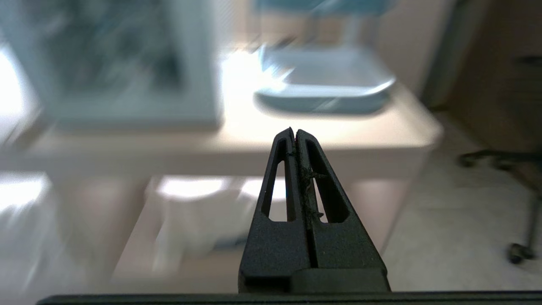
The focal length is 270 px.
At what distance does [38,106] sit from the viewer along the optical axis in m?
0.548

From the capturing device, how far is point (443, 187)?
1.709m

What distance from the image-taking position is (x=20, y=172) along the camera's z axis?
58.2cm

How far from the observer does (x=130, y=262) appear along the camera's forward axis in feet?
2.904

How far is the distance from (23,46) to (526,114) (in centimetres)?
216.8

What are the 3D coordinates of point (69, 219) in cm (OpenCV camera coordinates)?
(-50.7, 16.3, 68.5)

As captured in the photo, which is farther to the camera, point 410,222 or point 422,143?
point 410,222

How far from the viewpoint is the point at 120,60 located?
51.2 centimetres

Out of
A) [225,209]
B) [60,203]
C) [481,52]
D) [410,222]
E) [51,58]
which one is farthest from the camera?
[481,52]

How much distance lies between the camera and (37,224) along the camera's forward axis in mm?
817

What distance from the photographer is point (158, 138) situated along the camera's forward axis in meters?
0.569

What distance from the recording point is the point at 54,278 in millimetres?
836

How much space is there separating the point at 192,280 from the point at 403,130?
0.749 metres

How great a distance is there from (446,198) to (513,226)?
0.357m

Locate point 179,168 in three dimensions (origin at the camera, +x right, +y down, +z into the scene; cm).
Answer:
(-19.3, 3.1, 57.5)

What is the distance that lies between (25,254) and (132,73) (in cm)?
74.4

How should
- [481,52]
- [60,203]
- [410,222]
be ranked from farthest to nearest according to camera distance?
[481,52], [410,222], [60,203]

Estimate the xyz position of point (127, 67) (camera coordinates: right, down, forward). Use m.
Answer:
(-0.275, -0.164, 0.520)

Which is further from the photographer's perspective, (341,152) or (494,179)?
(494,179)

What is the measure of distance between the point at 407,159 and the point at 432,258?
3.451ft

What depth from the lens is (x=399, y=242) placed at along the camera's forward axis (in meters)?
1.405

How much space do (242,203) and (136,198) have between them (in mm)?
449

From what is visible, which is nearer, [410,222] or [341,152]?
[341,152]
